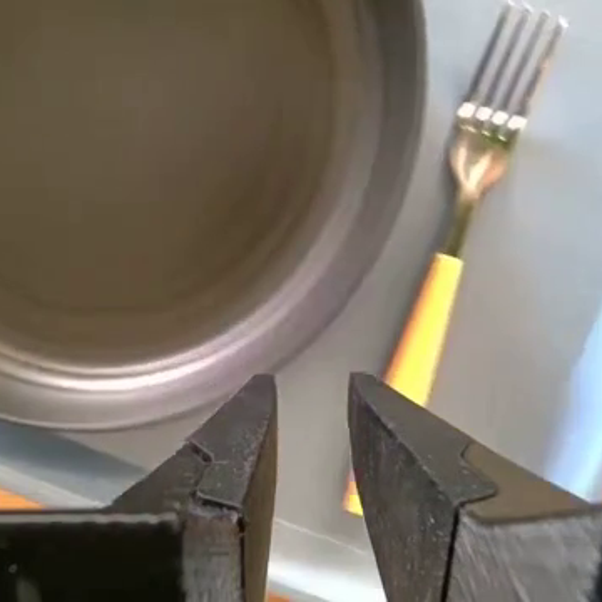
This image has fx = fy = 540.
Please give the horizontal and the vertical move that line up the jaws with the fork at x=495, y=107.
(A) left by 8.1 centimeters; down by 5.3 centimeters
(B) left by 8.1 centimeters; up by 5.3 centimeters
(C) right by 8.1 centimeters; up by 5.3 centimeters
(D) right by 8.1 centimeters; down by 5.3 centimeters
C

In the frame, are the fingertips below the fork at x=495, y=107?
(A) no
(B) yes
B

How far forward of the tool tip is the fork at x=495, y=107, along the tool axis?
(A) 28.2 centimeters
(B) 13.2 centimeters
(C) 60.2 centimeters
B

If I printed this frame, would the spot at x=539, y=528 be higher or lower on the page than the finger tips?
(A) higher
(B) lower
B

